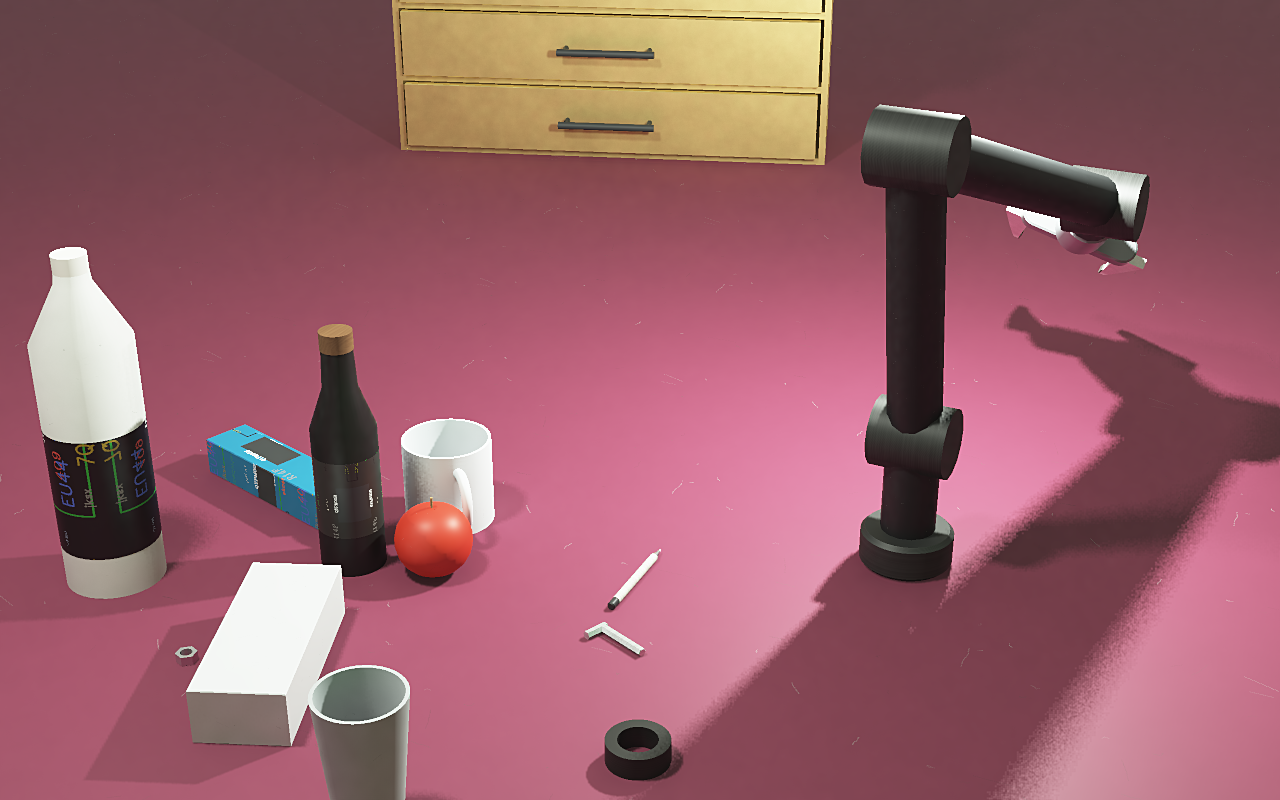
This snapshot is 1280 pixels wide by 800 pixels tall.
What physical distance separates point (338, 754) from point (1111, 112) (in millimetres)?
2150

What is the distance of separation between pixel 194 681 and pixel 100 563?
9.38 inches

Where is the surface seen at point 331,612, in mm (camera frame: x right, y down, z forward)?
(-262, 180, 1451)

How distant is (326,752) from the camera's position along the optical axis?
119.4cm

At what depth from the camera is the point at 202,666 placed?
1342mm

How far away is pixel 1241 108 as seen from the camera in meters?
2.95

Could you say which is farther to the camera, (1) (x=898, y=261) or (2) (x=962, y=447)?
(2) (x=962, y=447)

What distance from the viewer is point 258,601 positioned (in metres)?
1.43

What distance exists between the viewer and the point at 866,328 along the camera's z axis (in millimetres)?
2078

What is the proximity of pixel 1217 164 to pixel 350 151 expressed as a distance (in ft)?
4.48

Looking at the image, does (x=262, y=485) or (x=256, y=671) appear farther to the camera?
(x=262, y=485)

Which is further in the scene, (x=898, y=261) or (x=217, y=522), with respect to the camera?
(x=217, y=522)

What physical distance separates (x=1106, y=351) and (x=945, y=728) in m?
0.80

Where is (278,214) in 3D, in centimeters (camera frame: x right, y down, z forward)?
(-52.0, -26.7, 245.8)

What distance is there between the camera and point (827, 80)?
260.8cm

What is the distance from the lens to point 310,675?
1.38 metres

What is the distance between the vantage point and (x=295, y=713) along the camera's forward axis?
133.9 centimetres

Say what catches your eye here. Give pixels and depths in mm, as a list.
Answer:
- hex key (614,637): 1458 mm
